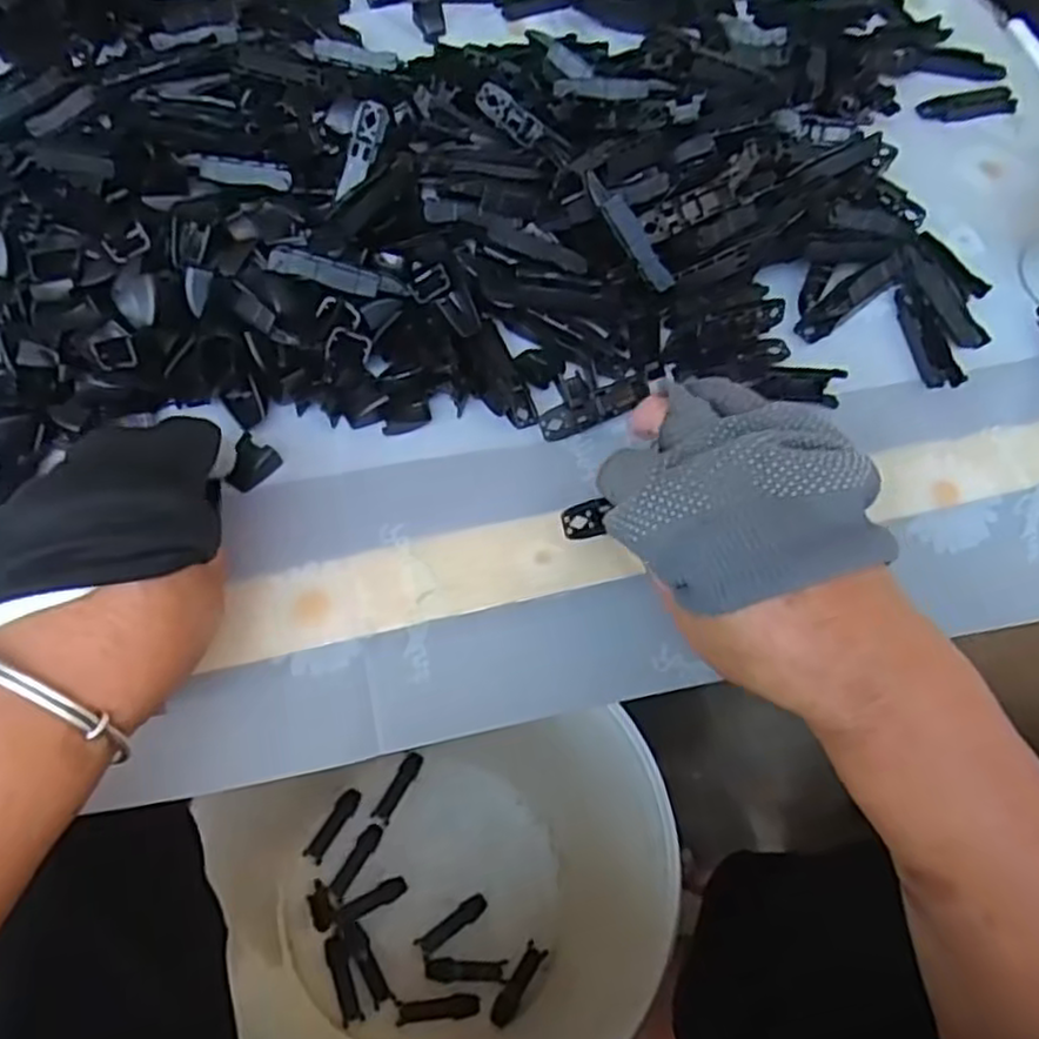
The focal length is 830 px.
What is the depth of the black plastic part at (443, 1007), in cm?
70.4
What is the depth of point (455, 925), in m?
0.732
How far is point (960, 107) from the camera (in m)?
0.518
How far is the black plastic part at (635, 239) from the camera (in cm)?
38.8
